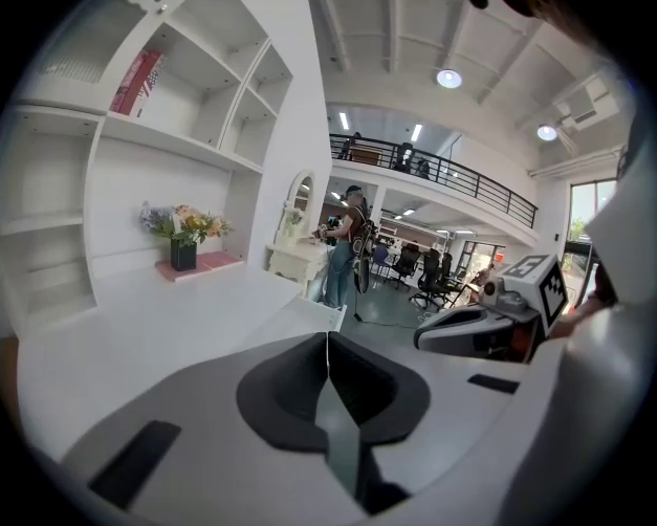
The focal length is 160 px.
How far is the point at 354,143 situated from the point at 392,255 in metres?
3.359

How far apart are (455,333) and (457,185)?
5.380 m

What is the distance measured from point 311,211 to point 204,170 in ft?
5.002

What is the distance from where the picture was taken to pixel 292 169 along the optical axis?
1390 millimetres

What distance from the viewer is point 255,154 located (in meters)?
0.691

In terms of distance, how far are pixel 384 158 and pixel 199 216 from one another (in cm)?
480.6

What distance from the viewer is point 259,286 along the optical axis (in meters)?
0.671

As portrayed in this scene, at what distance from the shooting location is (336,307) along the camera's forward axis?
2.041 metres

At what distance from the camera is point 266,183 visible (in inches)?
43.94

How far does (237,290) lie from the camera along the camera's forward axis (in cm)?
58.2

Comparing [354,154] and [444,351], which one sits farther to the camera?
[354,154]

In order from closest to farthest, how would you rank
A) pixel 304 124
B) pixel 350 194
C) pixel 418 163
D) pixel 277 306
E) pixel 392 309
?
pixel 277 306 < pixel 304 124 < pixel 350 194 < pixel 392 309 < pixel 418 163

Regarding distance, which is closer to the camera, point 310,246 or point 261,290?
point 261,290

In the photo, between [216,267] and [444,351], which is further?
[216,267]

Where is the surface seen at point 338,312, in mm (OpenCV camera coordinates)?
(49, 233, 717)

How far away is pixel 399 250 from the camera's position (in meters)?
4.051

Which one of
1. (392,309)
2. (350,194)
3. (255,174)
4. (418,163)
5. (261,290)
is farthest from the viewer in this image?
(418,163)

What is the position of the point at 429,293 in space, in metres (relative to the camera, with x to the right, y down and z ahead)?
(2.122, 0.662, 2.984)

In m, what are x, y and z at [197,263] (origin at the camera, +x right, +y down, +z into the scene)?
(-0.629, 0.006, 0.631)

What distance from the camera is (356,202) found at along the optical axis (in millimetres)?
1713

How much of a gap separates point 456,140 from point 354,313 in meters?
6.189

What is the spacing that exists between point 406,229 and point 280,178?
4.917 m

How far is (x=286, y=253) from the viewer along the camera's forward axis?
1360 millimetres
